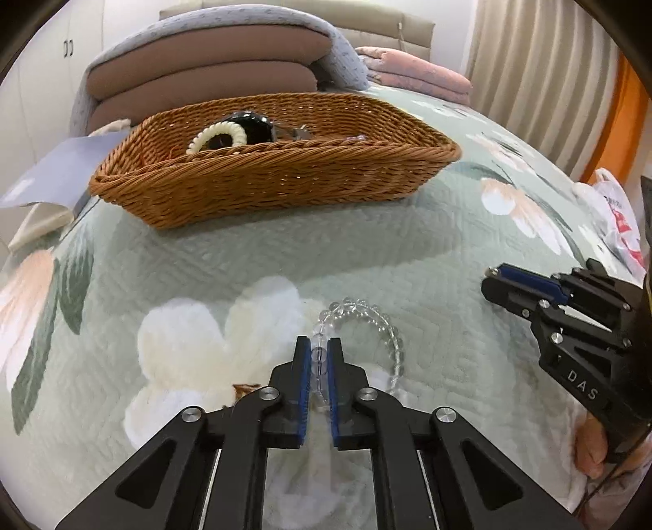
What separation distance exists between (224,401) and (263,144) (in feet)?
0.44

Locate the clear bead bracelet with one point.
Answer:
[359,326]

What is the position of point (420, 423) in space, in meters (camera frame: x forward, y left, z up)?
(0.069, -0.033, -0.048)

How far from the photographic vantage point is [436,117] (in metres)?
0.54

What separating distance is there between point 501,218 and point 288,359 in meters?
0.27

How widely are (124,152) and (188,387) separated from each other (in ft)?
0.61

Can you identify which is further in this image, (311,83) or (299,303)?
(311,83)

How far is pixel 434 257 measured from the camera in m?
0.17

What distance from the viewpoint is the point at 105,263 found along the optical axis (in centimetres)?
14.2

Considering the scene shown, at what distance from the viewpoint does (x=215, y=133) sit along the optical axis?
0.526 feet

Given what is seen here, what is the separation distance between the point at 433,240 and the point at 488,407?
130mm

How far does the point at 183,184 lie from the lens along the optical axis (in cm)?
12.2

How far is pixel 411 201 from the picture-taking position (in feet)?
0.71

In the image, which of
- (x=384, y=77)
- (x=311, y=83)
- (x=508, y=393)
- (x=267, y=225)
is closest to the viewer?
(x=508, y=393)

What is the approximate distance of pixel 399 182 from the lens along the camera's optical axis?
0.18 metres

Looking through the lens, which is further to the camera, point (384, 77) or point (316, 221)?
point (384, 77)

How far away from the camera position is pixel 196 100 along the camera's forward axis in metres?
0.43

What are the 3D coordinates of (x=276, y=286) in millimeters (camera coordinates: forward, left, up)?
(144, 26, -4)
